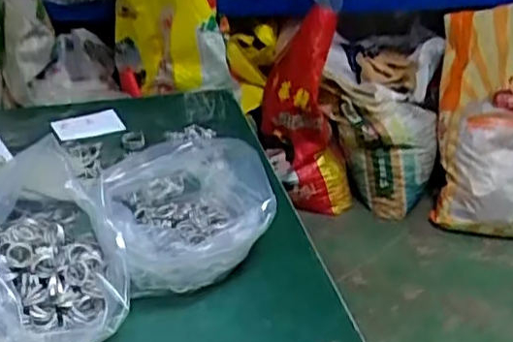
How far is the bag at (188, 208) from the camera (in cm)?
55.4
